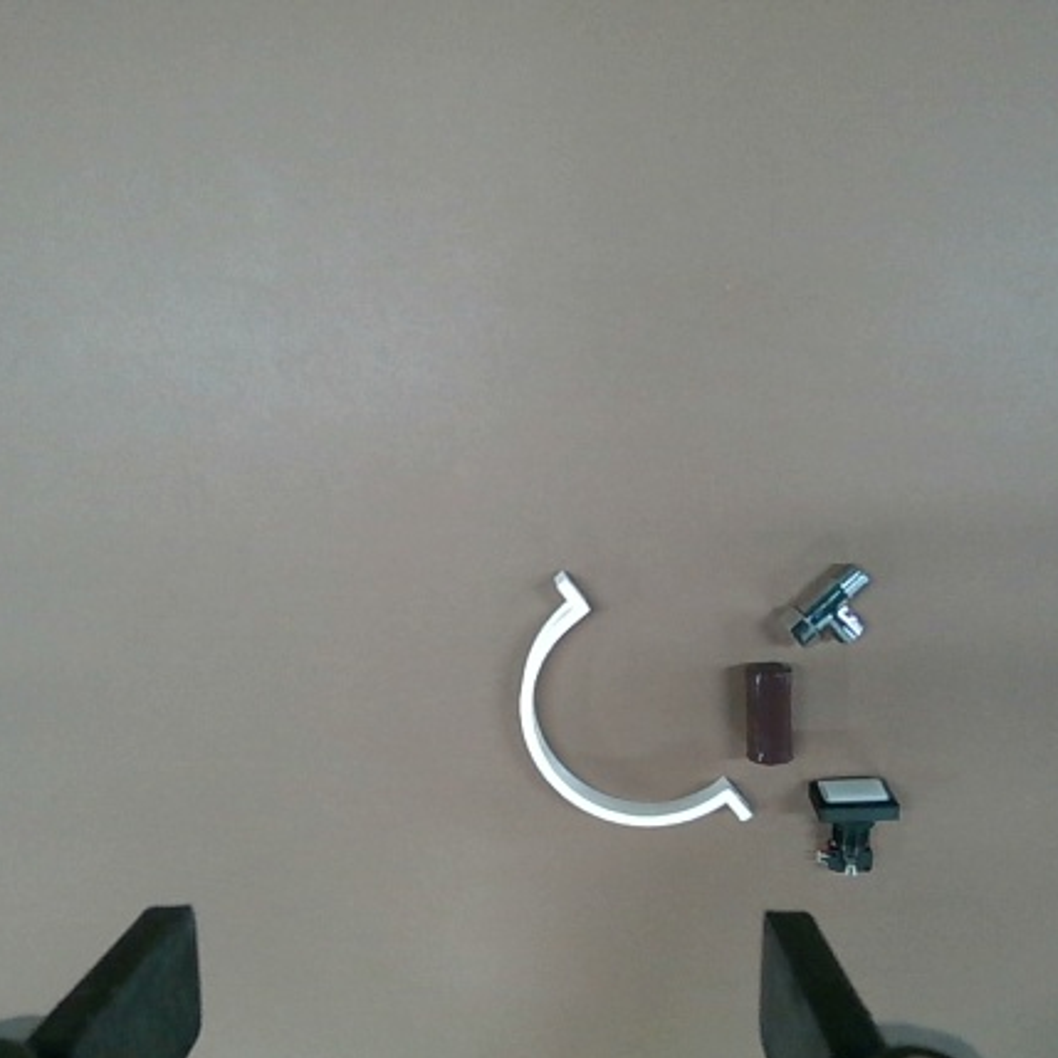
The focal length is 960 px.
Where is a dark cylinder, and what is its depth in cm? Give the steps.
Position in the image: (770, 727)
Edges: (768, 663), (768, 765)
Apparent size = 765 - 663 = 102 px
True size: about 6.5 cm
Distance = focal length * true size / apparent size = 960 * 6.5 / 102 = 61.2 cm
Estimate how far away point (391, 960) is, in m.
0.677
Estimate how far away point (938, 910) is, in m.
0.653
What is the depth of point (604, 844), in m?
0.654
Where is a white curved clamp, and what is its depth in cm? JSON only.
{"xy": [720, 792], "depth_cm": 62.6}
